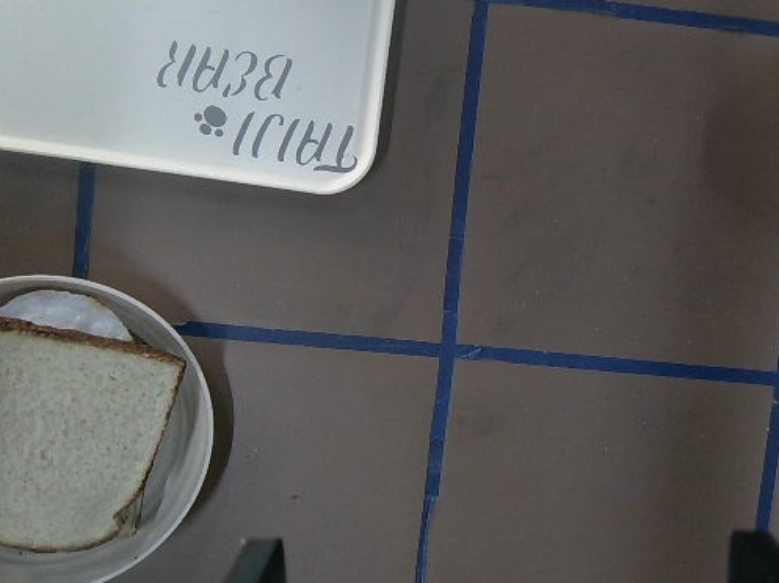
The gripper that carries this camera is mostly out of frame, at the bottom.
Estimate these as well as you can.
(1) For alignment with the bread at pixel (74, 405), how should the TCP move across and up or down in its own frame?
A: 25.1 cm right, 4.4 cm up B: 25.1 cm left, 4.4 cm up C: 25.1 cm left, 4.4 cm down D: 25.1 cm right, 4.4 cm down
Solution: C
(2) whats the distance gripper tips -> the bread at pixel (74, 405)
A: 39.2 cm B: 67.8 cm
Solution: A
